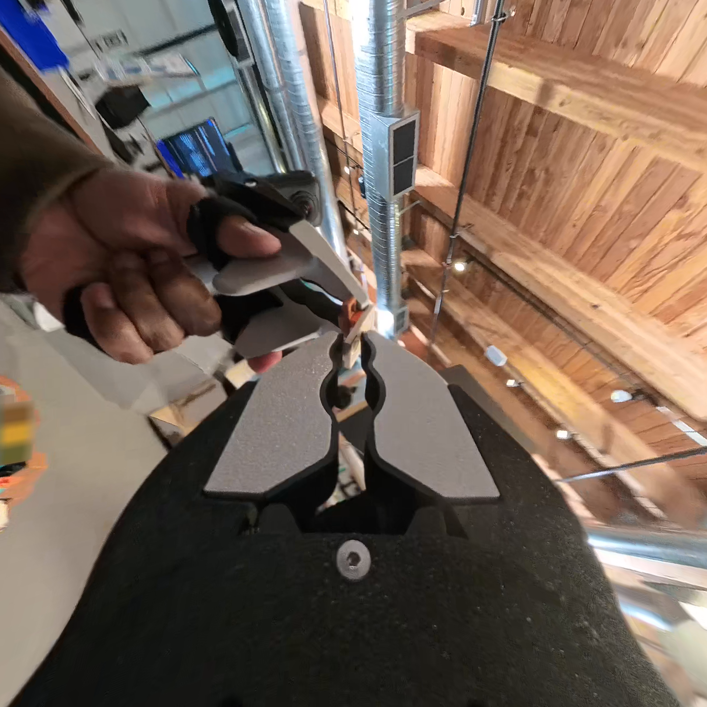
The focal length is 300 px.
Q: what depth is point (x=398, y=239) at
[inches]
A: 145.7 in.
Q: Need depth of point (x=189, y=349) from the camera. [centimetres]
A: 31.0 cm.
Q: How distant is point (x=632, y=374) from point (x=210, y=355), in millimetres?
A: 3610 mm.
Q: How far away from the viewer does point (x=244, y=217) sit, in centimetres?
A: 14.6 cm.
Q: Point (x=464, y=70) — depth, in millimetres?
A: 2116 mm.
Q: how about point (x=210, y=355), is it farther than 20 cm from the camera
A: Yes.
